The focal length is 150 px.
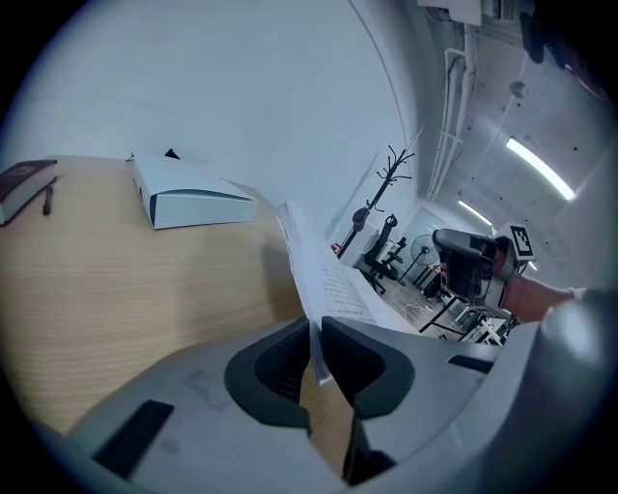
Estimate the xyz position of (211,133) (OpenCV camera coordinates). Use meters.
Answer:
(-0.403, -0.463, 0.446)

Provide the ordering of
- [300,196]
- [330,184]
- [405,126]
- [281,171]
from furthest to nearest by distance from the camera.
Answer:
[405,126] → [330,184] → [300,196] → [281,171]

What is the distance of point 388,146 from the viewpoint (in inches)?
51.93

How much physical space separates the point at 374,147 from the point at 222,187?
1470mm

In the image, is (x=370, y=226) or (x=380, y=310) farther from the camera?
(x=370, y=226)

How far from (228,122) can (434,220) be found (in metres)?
5.83

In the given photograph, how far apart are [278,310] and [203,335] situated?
95 mm

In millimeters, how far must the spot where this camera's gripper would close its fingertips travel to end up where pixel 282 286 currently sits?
126

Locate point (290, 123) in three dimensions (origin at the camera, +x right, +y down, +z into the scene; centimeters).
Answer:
(-10.3, -63.5, 62.8)

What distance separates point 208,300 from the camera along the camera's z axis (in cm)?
13.9

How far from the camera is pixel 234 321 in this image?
0.444 ft

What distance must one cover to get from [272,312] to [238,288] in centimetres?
5.5

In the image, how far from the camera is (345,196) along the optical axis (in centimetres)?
138.5

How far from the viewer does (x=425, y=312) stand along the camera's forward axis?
7.642 ft

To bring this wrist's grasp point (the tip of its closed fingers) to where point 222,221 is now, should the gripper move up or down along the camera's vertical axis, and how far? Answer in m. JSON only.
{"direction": "up", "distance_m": 0.105}

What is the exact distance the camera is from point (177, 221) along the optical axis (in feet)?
0.62

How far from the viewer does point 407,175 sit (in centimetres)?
227.5

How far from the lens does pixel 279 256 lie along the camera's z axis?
0.980 feet

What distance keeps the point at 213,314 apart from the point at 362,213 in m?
1.45

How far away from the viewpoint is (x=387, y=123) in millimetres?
1070

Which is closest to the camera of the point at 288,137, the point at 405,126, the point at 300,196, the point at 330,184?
the point at 288,137

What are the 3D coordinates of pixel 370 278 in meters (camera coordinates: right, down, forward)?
(0.970, 0.528, 2.225)

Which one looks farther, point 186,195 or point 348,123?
point 348,123

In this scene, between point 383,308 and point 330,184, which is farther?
point 330,184

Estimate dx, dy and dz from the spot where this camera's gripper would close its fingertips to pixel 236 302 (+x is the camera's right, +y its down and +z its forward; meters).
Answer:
(-0.096, 0.015, 0.047)

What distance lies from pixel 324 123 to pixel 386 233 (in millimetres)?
1692

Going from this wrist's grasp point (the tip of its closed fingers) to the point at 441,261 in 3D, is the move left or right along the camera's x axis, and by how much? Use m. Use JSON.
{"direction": "right", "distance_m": 0.242}
